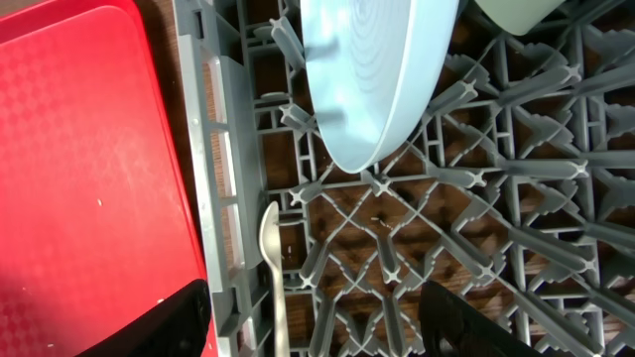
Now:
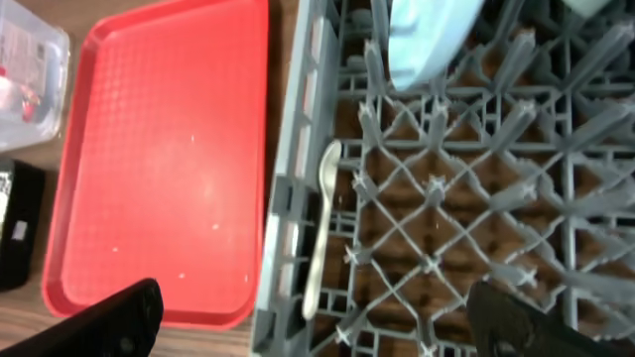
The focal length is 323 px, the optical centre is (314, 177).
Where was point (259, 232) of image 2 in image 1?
hidden
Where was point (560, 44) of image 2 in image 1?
[495, 47]
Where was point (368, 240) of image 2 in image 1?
[327, 286]
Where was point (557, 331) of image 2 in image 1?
on the gripper
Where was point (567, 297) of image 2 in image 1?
[519, 317]
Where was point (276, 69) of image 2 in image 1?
[177, 103]
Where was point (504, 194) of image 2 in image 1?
[459, 254]
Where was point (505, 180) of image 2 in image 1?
[455, 204]
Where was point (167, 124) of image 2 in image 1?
[60, 189]
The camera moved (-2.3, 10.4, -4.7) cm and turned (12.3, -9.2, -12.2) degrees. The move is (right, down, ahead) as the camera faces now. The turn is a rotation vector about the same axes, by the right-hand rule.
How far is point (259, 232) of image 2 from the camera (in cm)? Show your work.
Match in image 1: hidden, so can't triangulate
Depth ~ 32.7 cm
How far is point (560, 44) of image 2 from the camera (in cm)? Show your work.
Match in image 1: (495, 47)
Lens distortion: small
Without the rotation = (495, 47) rotated by (-12.3, 9.2, 12.2) degrees = (577, 160)
Disparity in y = 160 - 44 = 116 px
Pixels from centre = 160 - 177 = -17 px
Depth = (focal length * move down - pixels from centre * move ahead) / disparity = (323 * 10.4 - (-17) * (-4.7)) / 116 = (3359.2 - 79.9) / 116 = 3279.3 / 116 = 28.3 cm
